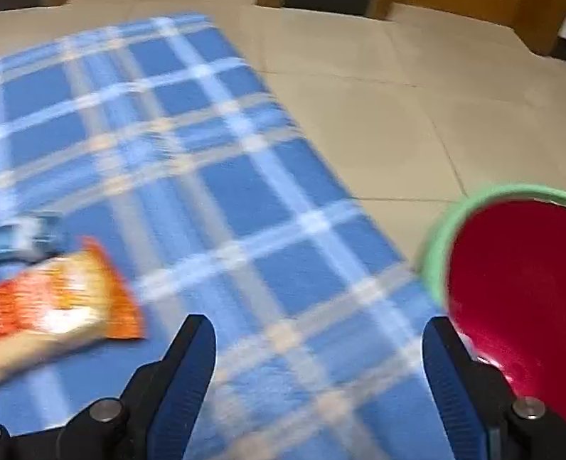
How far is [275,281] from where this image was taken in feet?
0.67

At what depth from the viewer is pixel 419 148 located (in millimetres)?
1150

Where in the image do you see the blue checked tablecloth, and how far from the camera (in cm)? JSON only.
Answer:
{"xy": [188, 167], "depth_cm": 24.1}

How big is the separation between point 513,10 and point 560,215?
2057 millimetres

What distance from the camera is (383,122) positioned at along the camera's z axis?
119.4 cm

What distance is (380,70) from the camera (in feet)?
4.48

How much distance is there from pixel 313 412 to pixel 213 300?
0.218 ft

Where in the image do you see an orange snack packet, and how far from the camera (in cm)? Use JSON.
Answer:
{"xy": [34, 314], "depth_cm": 15.6}

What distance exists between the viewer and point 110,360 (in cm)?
17.1

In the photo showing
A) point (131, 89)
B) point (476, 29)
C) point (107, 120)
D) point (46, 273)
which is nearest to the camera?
point (46, 273)

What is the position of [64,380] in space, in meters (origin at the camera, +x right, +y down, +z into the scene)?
(-0.094, 0.064, 0.162)

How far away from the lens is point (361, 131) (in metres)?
1.16

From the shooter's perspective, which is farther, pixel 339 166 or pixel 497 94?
pixel 497 94

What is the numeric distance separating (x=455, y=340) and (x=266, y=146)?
18.4 cm

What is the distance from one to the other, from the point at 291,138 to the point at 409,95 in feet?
3.83

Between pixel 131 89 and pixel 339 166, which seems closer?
pixel 131 89

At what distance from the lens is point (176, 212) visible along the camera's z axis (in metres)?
0.22

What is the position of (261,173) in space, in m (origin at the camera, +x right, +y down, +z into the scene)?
(-0.012, -0.031, 0.245)

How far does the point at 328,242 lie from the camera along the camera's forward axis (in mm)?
222
